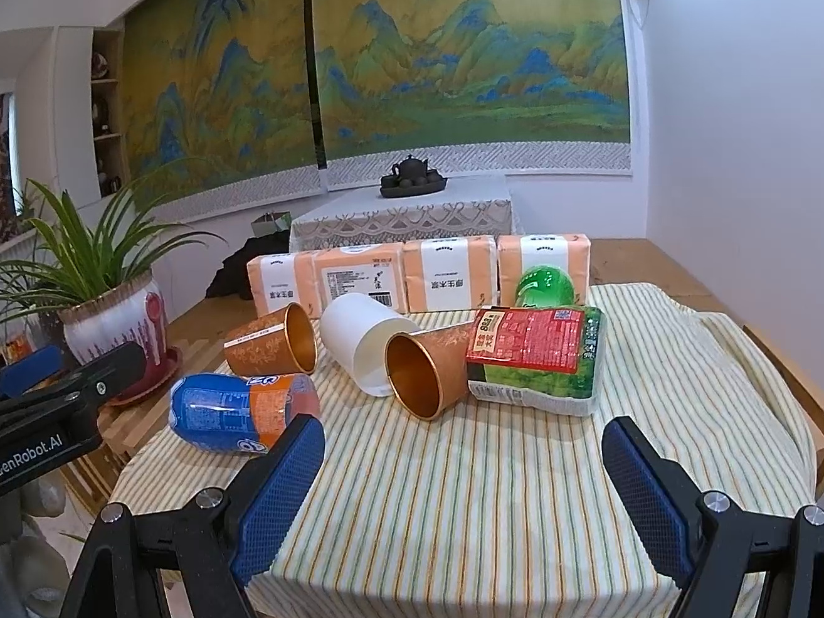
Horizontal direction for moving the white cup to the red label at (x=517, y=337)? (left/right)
right
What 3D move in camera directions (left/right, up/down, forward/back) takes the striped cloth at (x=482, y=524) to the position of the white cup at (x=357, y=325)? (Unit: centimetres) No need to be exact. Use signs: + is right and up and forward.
-10, +12, +11
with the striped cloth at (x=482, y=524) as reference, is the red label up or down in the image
up
